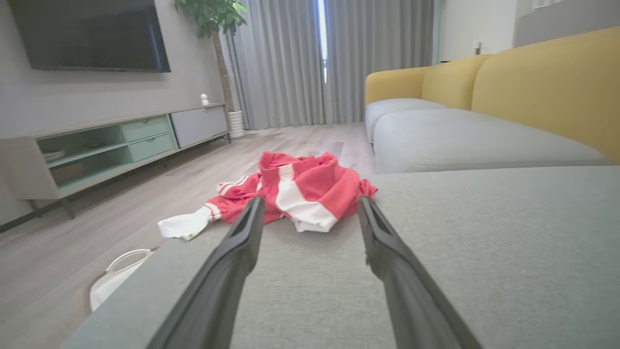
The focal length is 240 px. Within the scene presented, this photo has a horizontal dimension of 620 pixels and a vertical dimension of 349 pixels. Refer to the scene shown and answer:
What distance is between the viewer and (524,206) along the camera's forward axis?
309 millimetres

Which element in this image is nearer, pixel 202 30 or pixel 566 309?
pixel 566 309

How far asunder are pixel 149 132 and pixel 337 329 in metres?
2.215

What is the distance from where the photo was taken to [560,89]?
2.644 feet

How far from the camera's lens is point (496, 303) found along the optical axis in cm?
19.5

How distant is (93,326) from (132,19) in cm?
271.0

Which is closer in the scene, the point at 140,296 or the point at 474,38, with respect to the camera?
the point at 140,296

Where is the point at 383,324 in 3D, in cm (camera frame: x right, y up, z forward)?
(6.2, -11.7, 19.7)

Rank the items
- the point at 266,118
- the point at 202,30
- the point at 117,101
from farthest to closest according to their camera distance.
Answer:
the point at 266,118 → the point at 202,30 → the point at 117,101

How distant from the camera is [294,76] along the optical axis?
12.040 feet

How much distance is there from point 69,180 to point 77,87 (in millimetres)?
717

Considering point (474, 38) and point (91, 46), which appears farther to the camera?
point (474, 38)

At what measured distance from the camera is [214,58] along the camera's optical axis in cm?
330.8

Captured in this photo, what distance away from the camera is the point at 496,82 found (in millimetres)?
1223

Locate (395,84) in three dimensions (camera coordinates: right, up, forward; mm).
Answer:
(963, 1142, 2666)

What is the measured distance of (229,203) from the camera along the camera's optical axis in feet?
1.423

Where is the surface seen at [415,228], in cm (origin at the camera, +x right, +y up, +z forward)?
(13.2, -5.4, 29.6)

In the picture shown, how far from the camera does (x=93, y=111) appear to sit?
5.797ft

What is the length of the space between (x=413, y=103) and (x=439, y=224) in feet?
6.384

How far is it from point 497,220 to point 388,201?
0.453ft

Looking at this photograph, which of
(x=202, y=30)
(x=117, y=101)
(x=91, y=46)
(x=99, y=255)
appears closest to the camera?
(x=99, y=255)

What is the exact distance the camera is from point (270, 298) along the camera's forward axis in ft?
0.766

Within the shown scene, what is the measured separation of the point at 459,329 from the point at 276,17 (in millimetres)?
4214
